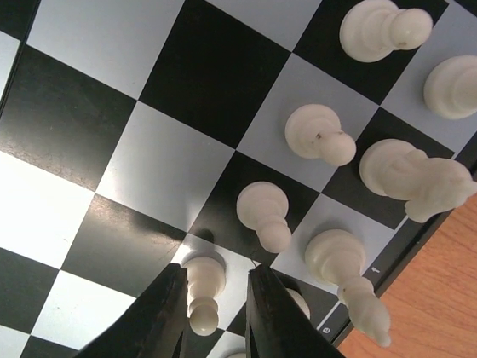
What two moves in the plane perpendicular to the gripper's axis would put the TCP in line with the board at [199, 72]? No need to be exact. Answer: 1cm to the left, 6cm up
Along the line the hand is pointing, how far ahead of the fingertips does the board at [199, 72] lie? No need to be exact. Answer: 2cm
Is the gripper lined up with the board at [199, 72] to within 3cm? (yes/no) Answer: no
